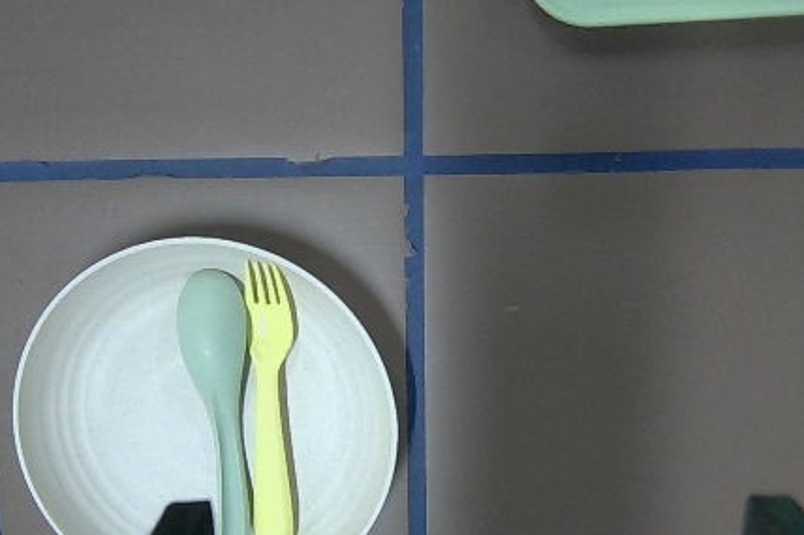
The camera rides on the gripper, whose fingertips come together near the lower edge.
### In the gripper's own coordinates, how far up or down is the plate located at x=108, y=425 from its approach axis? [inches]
down: 3.5

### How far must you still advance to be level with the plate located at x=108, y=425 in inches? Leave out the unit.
11.8

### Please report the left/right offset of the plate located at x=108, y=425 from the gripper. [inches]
left: 7.2

